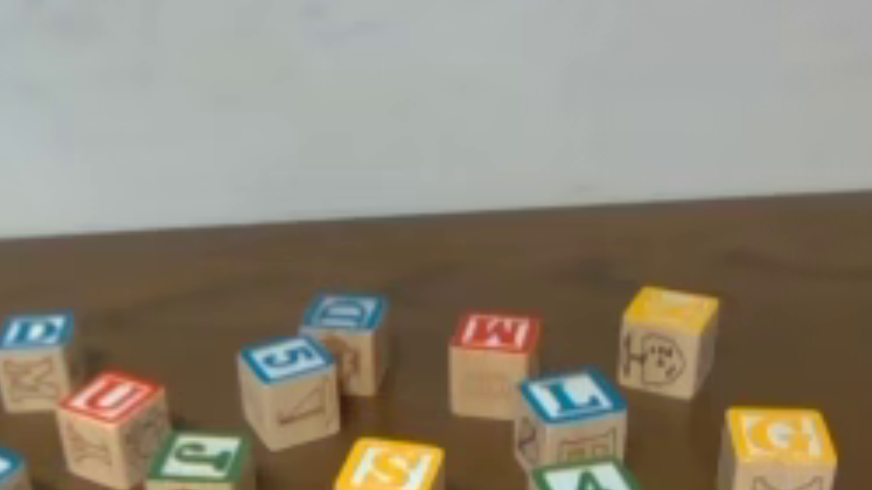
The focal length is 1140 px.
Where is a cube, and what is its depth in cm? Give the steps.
Pixel: (775, 456)
Opposite edges: (719, 469), (834, 475)
Apparent size = sqrt((834 - 719)^2 + (475 - 469)^2) = 115 px
Physical size: about 3.4 cm
Depth = focal length * physical size / apparent size = 1140 * 3.4 / 115 = 33.7 cm
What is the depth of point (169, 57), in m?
0.578
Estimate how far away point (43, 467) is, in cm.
43.6
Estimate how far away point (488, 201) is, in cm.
61.0
